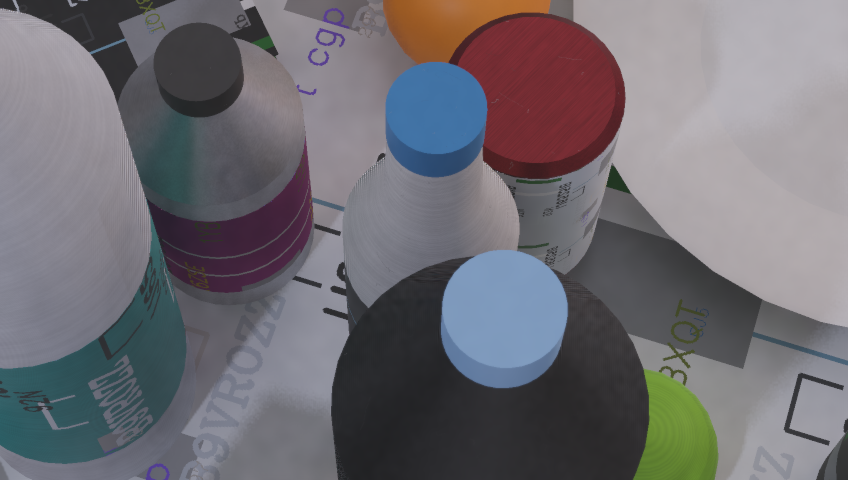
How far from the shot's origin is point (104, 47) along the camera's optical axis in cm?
82.6

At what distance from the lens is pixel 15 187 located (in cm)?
53.8

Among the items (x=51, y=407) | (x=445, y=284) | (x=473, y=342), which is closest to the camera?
(x=473, y=342)

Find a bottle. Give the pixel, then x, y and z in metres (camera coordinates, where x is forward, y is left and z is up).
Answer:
(221,163), at (0.692, 0.071, 0.027)

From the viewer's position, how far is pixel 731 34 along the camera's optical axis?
0.84 meters

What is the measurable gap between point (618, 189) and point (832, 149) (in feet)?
0.30

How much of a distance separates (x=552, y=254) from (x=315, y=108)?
131mm

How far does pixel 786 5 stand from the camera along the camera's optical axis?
0.85 metres

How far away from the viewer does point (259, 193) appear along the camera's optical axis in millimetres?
705

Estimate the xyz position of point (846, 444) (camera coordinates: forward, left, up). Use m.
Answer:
(0.713, -0.153, -0.074)

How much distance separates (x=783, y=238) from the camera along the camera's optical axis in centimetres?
80.0

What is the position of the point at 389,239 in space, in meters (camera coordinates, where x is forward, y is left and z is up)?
(0.633, 0.011, 0.000)

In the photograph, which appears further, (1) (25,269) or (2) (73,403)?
(2) (73,403)

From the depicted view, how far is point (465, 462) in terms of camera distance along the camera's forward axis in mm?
502

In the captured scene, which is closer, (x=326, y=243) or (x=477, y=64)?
(x=477, y=64)

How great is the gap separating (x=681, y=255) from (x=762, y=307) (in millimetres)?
39

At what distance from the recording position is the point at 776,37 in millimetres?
842

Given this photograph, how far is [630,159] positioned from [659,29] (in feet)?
0.23
